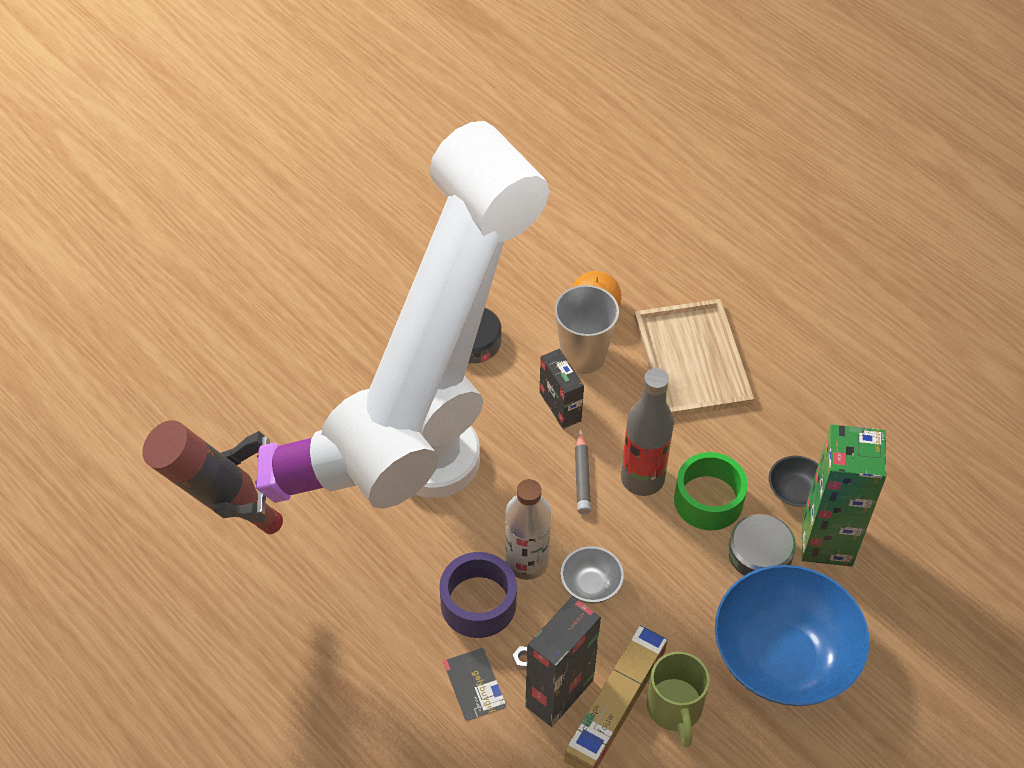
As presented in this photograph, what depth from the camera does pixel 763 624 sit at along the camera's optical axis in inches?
80.09

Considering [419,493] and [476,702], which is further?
[419,493]

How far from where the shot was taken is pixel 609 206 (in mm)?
2448

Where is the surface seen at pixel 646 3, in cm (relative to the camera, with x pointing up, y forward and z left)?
(64.5, 271.3, -22.8)

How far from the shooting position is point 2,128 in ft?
8.313

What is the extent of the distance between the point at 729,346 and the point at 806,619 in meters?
0.439

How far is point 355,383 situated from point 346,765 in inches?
22.21

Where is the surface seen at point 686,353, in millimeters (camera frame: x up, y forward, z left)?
(44, 2284, -249)

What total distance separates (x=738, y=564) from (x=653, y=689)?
23.9cm

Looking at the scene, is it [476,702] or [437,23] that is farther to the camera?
[437,23]

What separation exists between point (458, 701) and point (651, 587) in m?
0.294

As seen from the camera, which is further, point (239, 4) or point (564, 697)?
point (239, 4)

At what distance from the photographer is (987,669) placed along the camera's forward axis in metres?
2.006

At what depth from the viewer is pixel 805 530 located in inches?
82.09

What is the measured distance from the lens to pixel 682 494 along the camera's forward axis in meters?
2.095

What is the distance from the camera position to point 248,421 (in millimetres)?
2215

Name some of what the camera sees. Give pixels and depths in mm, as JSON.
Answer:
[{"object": "mug", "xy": [677, 693], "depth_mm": 1980}]

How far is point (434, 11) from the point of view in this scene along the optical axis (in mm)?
2698
